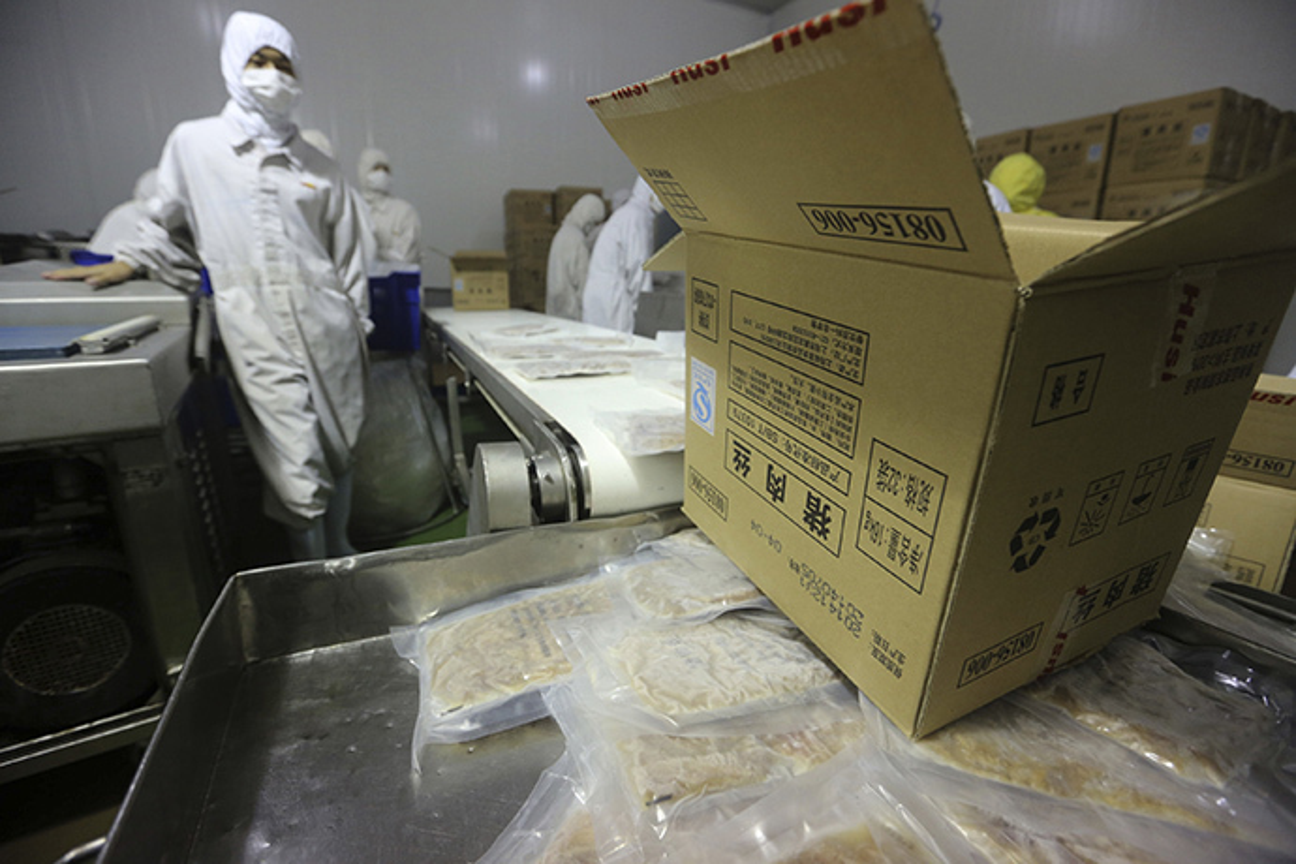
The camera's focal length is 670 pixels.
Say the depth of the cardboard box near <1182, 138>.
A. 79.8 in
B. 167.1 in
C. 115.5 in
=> A.
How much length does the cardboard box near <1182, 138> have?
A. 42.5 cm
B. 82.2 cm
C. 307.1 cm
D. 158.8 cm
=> A.
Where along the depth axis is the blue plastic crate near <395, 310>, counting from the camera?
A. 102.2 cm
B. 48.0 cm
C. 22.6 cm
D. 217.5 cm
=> D.
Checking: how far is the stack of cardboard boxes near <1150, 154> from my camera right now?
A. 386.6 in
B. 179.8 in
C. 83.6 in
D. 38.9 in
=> C.
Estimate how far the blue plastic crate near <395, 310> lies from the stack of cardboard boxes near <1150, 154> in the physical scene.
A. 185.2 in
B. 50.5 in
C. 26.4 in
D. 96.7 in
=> D.
